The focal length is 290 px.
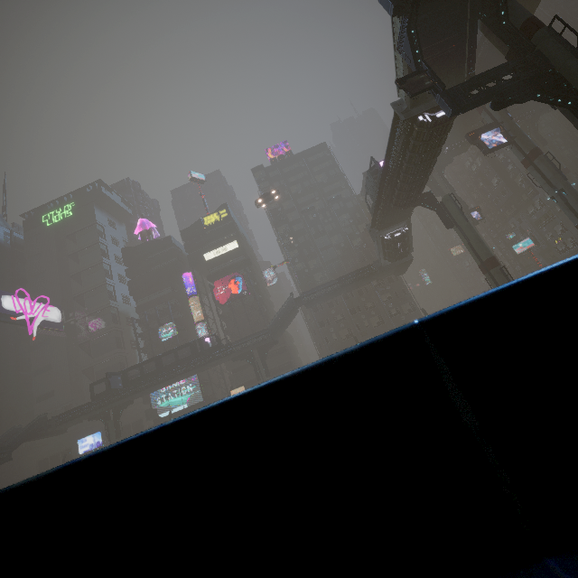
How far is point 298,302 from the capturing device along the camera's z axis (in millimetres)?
46875

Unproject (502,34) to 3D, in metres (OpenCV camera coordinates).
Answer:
(12.76, -15.19, 17.27)

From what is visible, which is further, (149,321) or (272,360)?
(149,321)

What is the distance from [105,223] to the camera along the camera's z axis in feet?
256

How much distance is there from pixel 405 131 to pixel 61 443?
79.4m

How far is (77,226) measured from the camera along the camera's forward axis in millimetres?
75312

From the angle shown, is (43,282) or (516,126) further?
(43,282)

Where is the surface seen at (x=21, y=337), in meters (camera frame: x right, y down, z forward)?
(-67.00, 12.09, 72.31)

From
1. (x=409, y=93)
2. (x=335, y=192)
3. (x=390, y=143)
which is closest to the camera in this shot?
(x=409, y=93)

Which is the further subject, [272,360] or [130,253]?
[130,253]

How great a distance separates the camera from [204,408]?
0.53 m

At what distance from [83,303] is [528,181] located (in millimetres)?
98456

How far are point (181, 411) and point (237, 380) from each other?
40.1 feet

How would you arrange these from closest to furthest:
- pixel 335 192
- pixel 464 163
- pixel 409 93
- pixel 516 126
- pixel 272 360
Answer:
pixel 409 93, pixel 516 126, pixel 272 360, pixel 335 192, pixel 464 163

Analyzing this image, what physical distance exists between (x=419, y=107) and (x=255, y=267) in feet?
169

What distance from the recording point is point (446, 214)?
3127cm

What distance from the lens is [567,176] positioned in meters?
47.0

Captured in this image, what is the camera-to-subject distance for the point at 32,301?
6169 centimetres

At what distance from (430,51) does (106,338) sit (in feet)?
240

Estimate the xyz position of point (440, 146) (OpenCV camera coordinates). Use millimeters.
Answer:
(12489, -11743, 23859)

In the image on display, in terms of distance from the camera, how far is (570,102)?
50.6 ft

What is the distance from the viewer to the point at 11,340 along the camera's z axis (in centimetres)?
7062

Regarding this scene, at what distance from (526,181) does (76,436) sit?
342 feet
